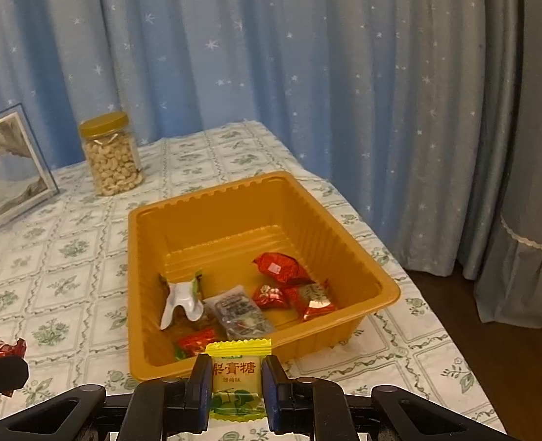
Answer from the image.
[request] Estimate the camera's range to the yellow candy packet near (238, 378).
[reply] 5.0 inches
[request] What is the depth value of the surface at (159, 196)?
[reply] 23.3 inches
[request] I'd like the distance from the camera to the surface at (376, 212).
[reply] 48.9 inches
[request] Quick one: the surface at (12, 290) or the surface at (302, 38), which is farther out from the camera?
[reply] the surface at (302, 38)
[request] Please report the distance between the lens and the surface at (327, 185).
[reply] 22.5 inches
[request] Tell me how far into the scene the surface at (518, 118) sits, measured from the camera.
[reply] 38.0 inches
